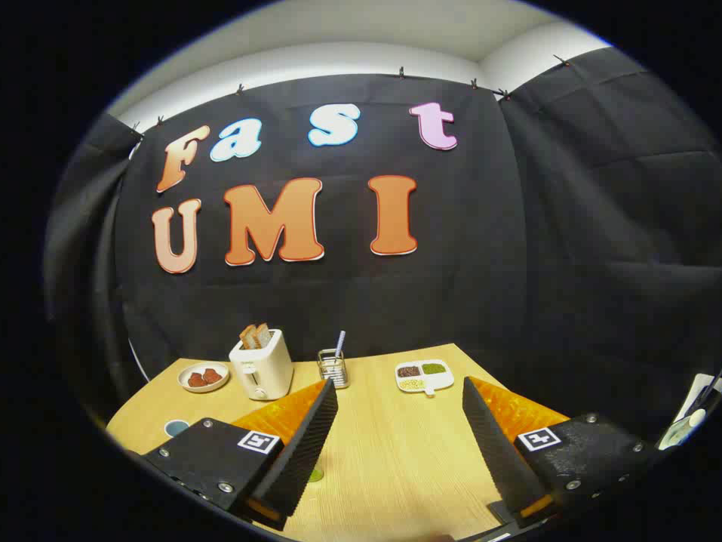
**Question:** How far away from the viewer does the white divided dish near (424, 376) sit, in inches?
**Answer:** roughly 23.0 in

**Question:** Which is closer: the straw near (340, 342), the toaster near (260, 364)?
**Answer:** the toaster

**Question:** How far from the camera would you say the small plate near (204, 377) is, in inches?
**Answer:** roughly 24.6 in

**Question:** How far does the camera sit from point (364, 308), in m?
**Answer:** roughly 0.813 m

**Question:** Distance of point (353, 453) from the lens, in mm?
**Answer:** roughly 336 mm

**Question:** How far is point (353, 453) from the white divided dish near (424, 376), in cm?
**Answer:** roughly 32.1 cm

